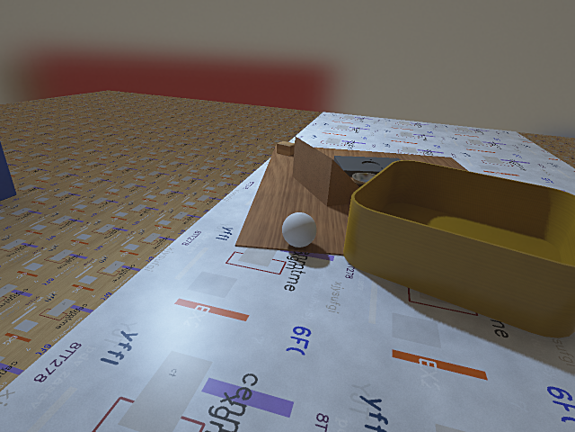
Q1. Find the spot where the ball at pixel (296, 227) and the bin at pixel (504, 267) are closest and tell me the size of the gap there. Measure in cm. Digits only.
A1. 3.3

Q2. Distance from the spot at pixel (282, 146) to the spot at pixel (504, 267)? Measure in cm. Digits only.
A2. 51.8

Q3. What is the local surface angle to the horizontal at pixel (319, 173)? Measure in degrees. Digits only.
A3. 90

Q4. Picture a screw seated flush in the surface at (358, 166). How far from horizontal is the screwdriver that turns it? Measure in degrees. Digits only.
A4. 89

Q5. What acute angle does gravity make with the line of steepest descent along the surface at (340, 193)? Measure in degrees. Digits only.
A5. 0

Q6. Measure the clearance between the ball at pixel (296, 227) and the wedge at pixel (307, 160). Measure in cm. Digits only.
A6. 10.3

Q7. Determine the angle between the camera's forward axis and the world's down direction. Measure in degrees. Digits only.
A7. 64

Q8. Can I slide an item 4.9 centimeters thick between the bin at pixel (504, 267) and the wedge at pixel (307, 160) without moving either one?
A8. No.

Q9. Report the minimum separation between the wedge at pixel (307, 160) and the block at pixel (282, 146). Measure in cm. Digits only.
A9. 11.8

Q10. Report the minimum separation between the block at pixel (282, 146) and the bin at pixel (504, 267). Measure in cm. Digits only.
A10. 27.5

